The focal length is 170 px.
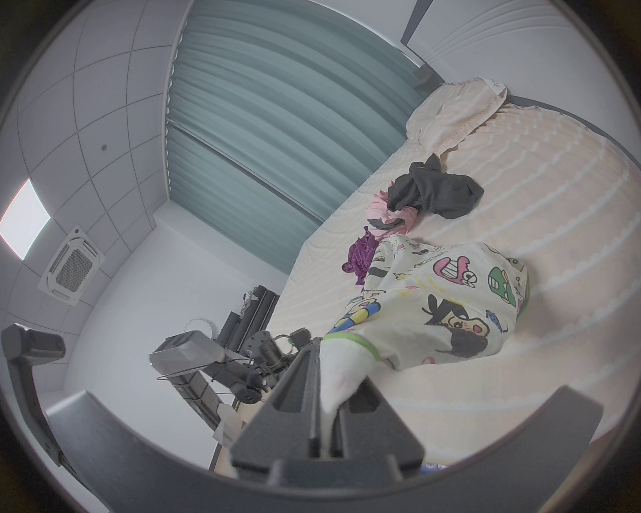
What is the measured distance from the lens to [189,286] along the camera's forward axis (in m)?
2.55

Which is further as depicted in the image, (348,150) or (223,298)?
(223,298)

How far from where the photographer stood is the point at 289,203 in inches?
77.93

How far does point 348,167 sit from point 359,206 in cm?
64.6

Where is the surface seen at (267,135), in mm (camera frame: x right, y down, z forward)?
(-502, -1168, 1413)

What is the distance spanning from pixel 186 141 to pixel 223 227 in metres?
1.47

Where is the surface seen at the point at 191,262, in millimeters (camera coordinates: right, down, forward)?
(-2322, 96, 2705)

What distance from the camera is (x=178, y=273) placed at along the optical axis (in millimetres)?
2513

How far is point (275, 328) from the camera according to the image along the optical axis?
118.4 centimetres

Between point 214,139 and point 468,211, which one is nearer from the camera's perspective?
point 468,211

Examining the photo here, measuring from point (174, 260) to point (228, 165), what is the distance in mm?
2066

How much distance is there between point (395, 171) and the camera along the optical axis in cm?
83.4

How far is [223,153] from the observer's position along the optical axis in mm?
1659

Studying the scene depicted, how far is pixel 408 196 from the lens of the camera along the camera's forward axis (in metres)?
0.41

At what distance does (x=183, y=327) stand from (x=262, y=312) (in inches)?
54.15

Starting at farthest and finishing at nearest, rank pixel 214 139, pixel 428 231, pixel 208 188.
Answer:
pixel 208 188 > pixel 214 139 > pixel 428 231

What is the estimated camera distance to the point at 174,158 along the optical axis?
1.83m

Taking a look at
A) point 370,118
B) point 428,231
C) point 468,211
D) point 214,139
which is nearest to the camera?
point 468,211

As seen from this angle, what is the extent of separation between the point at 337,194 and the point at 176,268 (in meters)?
2.96

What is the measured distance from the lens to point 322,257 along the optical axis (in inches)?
45.51

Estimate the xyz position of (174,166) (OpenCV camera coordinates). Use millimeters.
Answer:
(-2223, -1388, 1956)

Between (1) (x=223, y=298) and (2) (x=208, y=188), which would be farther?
(1) (x=223, y=298)

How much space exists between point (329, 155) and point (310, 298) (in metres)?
1.26
